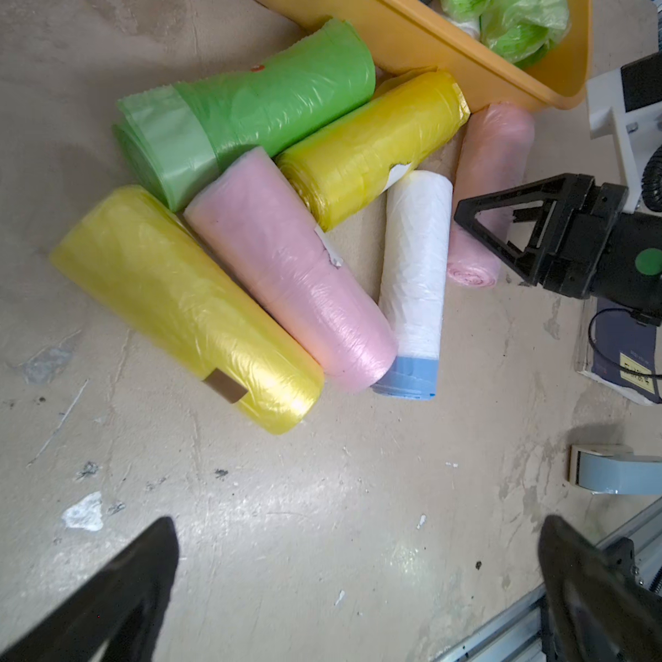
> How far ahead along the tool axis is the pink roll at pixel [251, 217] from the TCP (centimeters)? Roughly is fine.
Roughly 12 cm.
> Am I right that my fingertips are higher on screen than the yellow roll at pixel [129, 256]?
No.
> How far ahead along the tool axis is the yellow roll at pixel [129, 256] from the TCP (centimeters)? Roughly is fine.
Roughly 9 cm.
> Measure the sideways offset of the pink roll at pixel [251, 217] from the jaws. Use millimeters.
52 mm to the left.
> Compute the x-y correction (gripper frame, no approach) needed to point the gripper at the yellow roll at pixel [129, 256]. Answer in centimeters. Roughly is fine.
9 cm to the left, 4 cm up.
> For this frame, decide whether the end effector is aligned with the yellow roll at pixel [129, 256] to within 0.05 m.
No.
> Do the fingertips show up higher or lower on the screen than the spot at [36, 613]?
Higher.
